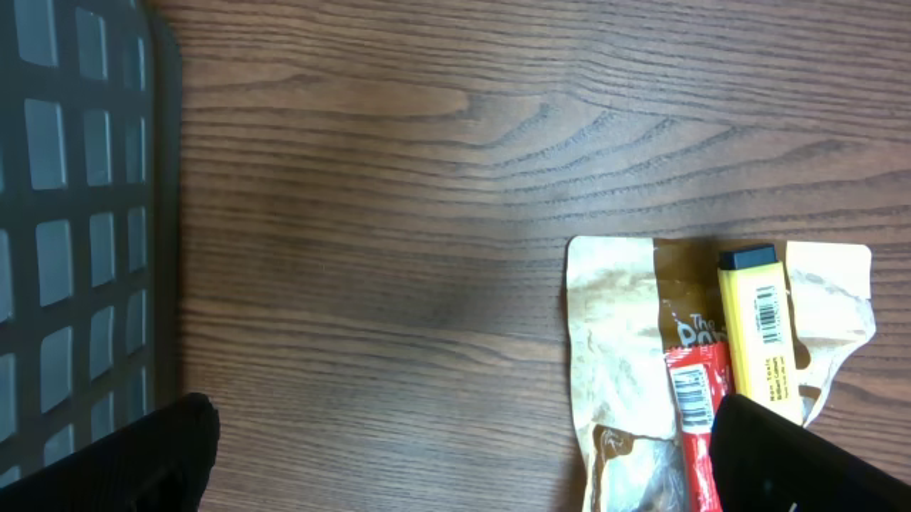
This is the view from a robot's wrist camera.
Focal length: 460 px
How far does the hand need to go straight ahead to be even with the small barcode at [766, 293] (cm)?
10.4 centimeters in the pointing direction.
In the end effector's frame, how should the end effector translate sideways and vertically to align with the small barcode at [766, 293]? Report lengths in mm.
Go 138 millimeters to the right and 31 millimeters down.
